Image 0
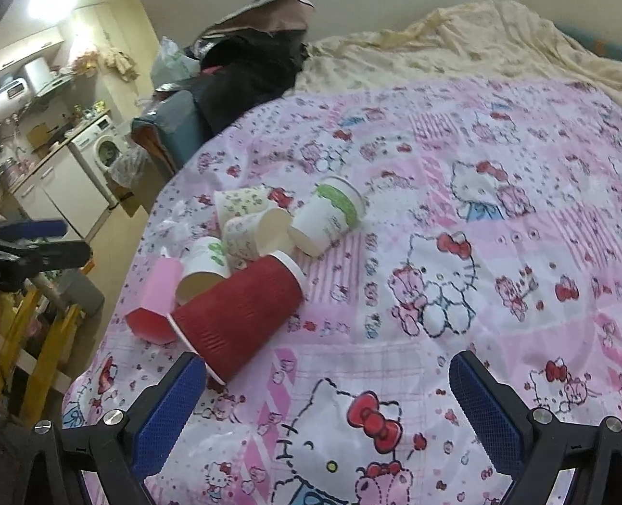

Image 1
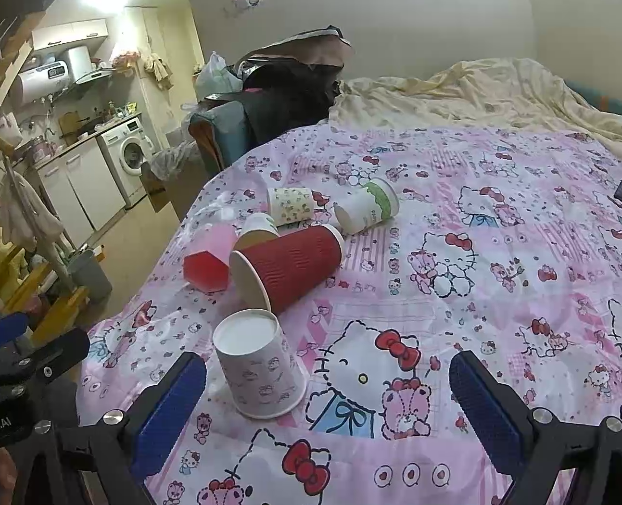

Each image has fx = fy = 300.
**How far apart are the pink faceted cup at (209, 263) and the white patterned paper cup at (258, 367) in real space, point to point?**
about 0.200 m

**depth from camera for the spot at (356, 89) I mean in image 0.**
about 0.831 m

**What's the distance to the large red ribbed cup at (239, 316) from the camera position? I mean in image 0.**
about 0.255 m

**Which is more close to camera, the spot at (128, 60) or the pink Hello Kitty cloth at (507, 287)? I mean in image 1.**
the pink Hello Kitty cloth at (507, 287)

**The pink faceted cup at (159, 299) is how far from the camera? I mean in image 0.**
about 0.298 m

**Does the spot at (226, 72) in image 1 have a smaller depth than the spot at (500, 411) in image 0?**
no

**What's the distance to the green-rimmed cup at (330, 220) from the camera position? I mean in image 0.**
about 0.340 m

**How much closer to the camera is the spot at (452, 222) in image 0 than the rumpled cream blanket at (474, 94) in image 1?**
0.783 m

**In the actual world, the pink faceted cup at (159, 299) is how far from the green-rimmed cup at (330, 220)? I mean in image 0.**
about 0.215 m

